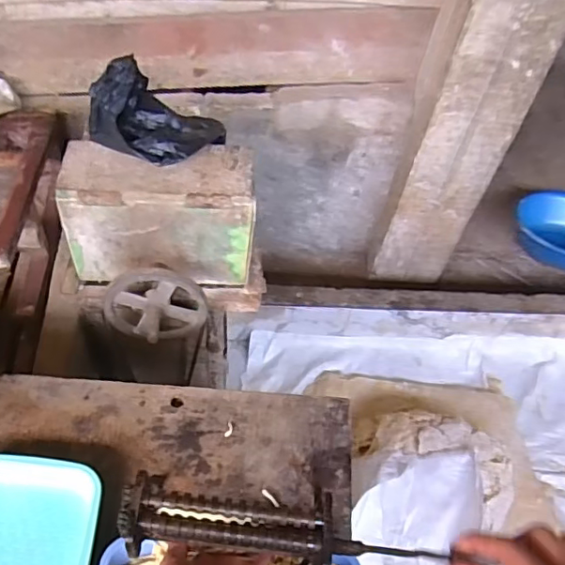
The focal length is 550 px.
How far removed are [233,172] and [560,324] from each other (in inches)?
52.26

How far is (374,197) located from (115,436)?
1482 millimetres

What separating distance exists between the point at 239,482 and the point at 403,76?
1457mm

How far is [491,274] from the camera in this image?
7.152ft

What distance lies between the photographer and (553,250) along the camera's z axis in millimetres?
2255

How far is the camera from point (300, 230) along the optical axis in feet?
6.944

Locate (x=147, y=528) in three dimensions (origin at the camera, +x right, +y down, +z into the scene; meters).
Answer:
(-0.113, 0.208, 0.427)

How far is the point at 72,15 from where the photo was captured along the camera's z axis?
158.1 centimetres

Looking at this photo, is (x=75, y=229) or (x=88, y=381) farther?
(x=75, y=229)

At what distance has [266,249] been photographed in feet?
7.058

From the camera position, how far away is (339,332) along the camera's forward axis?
1837 millimetres

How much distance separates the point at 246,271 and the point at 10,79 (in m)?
1.014

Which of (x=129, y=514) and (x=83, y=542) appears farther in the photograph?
(x=83, y=542)

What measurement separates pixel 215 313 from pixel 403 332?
2.805 ft

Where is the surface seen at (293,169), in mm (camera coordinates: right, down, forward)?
(18, -337, 1920)

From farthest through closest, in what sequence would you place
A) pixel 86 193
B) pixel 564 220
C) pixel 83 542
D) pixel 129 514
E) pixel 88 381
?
pixel 564 220 > pixel 86 193 > pixel 88 381 > pixel 83 542 > pixel 129 514

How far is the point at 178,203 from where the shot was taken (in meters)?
1.017

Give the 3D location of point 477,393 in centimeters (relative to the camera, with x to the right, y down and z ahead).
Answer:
(57.7, 35.4, 174.1)

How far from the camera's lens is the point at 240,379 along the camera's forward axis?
1.761 m

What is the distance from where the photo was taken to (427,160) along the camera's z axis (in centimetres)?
175.3

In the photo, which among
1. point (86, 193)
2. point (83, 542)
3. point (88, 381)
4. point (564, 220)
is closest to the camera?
point (83, 542)

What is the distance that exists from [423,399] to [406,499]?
0.424m
